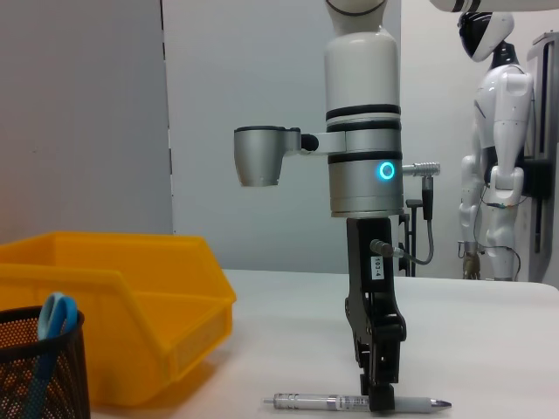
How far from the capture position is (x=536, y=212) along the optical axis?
1.901m

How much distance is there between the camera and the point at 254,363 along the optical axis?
523mm

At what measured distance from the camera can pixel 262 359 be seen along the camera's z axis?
0.534 metres

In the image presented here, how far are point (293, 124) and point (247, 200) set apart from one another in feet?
0.499

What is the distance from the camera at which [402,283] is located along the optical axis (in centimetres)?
77.7

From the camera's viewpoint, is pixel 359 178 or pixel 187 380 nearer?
pixel 359 178

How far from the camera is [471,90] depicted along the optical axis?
2446 millimetres

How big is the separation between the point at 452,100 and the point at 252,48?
5.986 feet

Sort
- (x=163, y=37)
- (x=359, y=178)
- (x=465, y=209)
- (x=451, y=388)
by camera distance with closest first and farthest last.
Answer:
1. (x=359, y=178)
2. (x=451, y=388)
3. (x=163, y=37)
4. (x=465, y=209)

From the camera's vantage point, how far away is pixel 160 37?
883 millimetres

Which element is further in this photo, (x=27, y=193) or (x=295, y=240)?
(x=295, y=240)

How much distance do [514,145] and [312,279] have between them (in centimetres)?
127.5

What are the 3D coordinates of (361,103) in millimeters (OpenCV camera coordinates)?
(67, -82, 404)

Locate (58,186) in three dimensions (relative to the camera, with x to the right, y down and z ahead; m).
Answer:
(-0.258, -0.030, 0.642)

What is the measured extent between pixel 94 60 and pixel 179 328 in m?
0.385

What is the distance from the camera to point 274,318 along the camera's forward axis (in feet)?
2.132

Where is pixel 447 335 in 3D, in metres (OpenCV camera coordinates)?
(0.189, 0.135, 0.581)

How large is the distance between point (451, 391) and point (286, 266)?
49.2 centimetres

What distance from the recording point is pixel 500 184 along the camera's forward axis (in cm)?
177.0

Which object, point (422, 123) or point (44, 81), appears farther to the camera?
point (422, 123)

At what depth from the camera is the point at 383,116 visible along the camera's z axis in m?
0.404

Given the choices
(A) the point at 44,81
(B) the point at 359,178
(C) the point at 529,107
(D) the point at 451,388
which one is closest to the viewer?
(B) the point at 359,178

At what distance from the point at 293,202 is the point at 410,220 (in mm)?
1695
